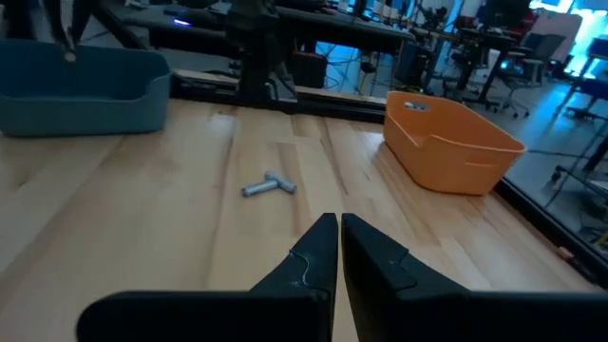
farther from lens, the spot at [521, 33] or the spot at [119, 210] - the spot at [521, 33]
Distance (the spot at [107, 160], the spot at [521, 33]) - 5.130 metres
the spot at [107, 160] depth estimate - 0.346 metres
